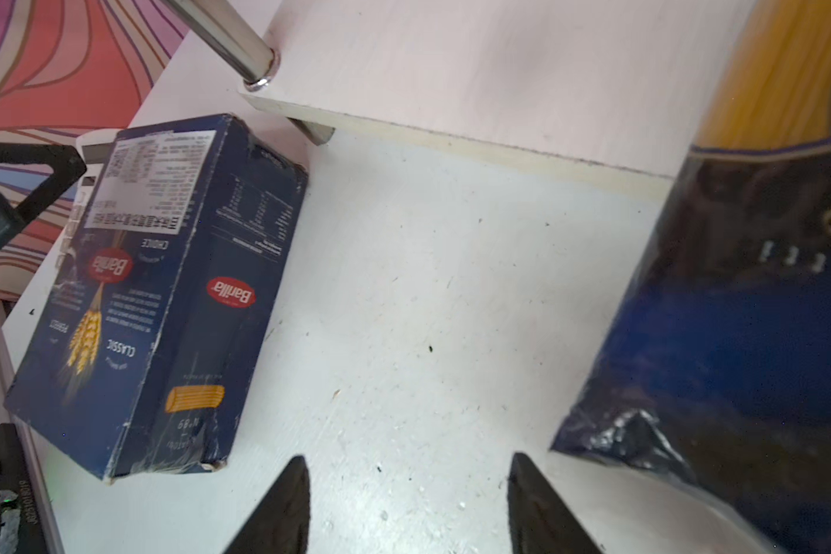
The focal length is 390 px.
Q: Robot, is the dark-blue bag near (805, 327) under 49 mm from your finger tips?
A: No
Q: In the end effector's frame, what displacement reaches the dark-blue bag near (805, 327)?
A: 87 mm right / 36 mm up / 8 mm forward
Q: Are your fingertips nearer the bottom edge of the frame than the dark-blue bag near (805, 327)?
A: Yes
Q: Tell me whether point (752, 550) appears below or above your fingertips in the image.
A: Below
